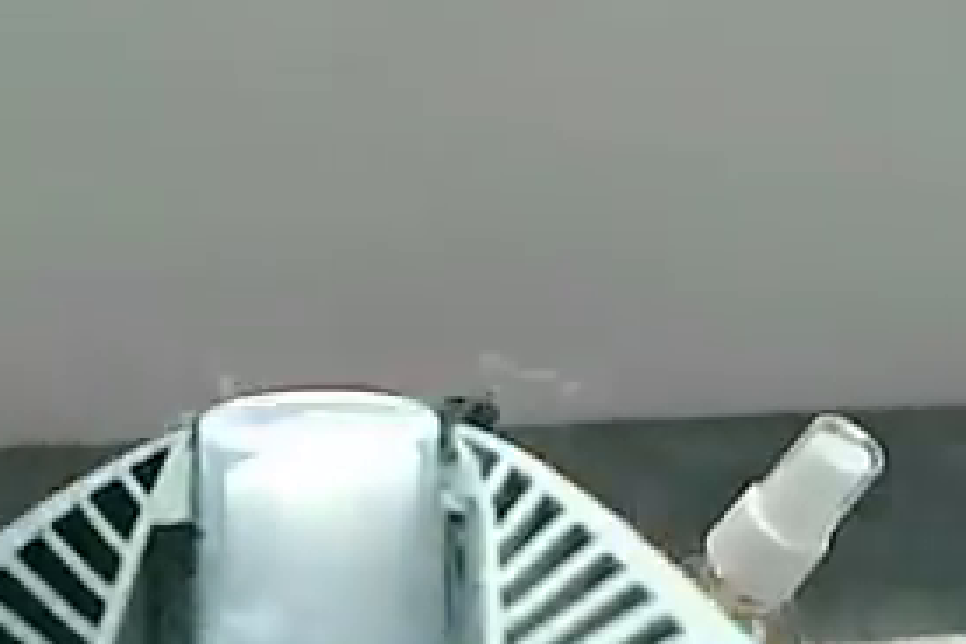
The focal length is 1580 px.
> In the picture, is moving to the white cap @ (771, 540) from the centre a move towards or away from the left edge?
away from
> To centre the white cap @ (771, 540) in the frame, would a left or right pan of the camera help?
right
